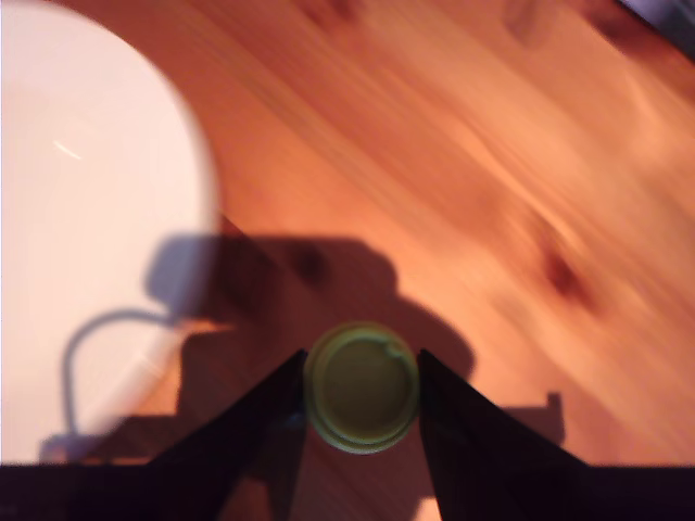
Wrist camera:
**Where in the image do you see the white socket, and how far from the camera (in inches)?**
Not in frame

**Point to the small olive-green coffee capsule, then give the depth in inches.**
(361, 384), 4.5 inches

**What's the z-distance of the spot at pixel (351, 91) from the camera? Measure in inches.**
8.9

